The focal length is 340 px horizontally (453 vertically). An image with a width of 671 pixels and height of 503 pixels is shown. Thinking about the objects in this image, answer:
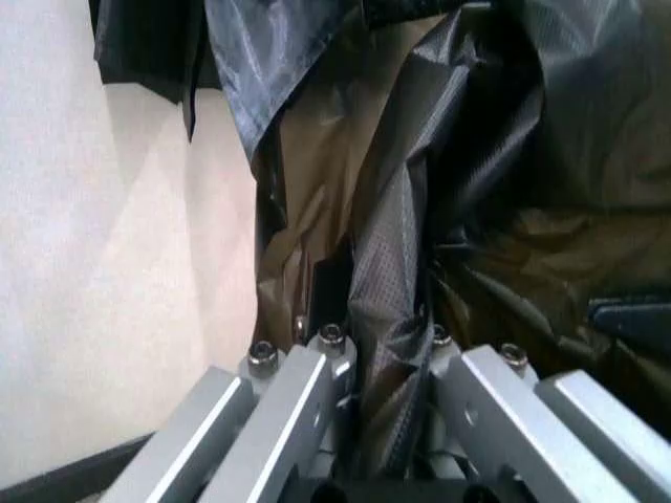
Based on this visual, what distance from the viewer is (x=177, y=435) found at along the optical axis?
0.216 feet

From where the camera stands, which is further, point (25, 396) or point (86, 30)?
point (25, 396)

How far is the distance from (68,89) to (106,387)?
0.252 meters

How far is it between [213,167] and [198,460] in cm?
32.5

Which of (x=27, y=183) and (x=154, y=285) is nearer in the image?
(x=27, y=183)

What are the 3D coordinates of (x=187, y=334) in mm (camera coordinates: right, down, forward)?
(-180, 76, 420)

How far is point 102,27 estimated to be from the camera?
255 millimetres

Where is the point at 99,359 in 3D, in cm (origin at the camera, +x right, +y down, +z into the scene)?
(-26.0, 8.9, 37.5)

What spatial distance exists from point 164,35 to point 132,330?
24.3 cm

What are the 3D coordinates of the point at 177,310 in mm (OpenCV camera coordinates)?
(-183, 51, 401)

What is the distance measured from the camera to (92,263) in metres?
0.335

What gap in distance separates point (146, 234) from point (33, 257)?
0.305ft

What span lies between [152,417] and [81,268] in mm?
187

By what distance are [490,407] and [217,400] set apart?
58 mm

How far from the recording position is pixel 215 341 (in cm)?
44.5

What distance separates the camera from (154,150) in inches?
12.78

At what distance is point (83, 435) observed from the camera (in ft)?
1.317

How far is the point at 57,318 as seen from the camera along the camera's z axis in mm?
337

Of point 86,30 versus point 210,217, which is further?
point 210,217

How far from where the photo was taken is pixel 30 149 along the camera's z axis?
0.911 feet

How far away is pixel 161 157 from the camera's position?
33.0 centimetres
